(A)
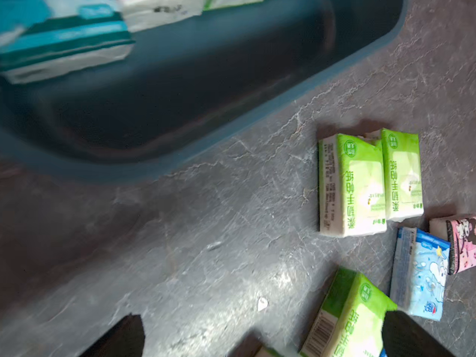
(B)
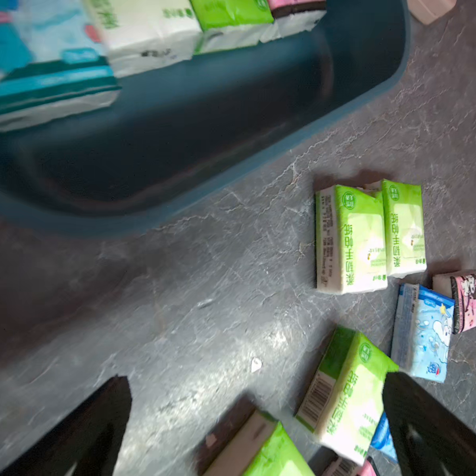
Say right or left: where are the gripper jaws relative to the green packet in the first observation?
left
